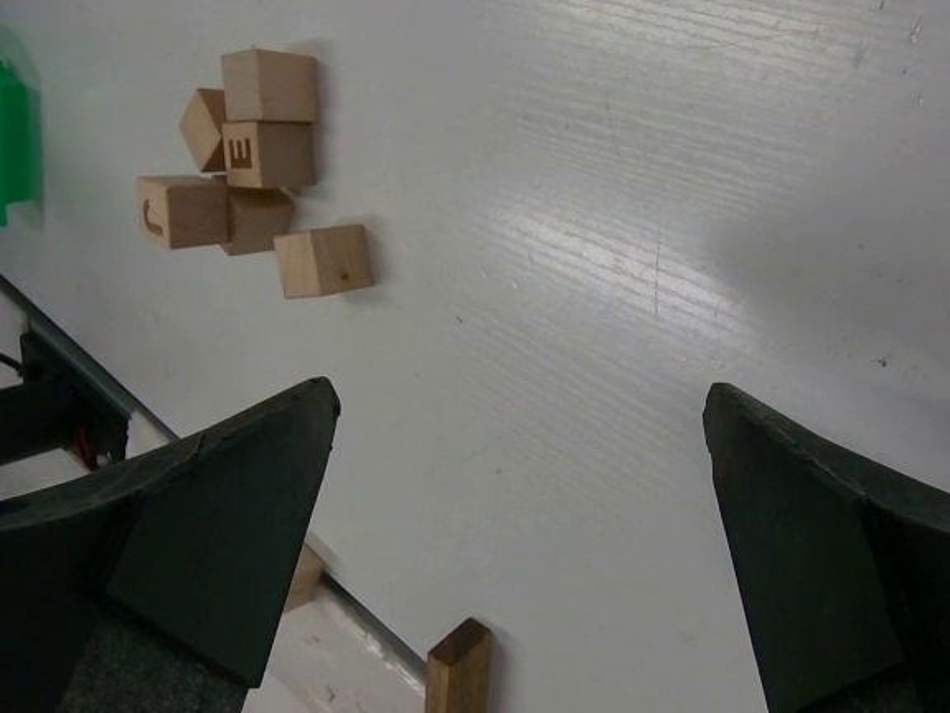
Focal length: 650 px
Input: Before grasping the tan wood block located at (459, 662), does the gripper need to go left? Return JSON.
Output: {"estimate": true}
Input: Before grasping the cube located at (203, 119), does the gripper need to go left? Return JSON.
Output: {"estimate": true}
Input: Before grasping the plain light-tan wood block located at (269, 84), does the gripper need to go left? Return JSON.
Output: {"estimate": true}
Input: Along the approach direction, how far must the gripper still advance to reach the cube located at (203, 119)? Use mm. Return JSON.
Output: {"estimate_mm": 191}
Input: If we only count the gripper's forward direction, how far is the plain light-tan wood block located at (269, 84) from the fingertips? Use mm. Return JSON.
Output: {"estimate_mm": 179}
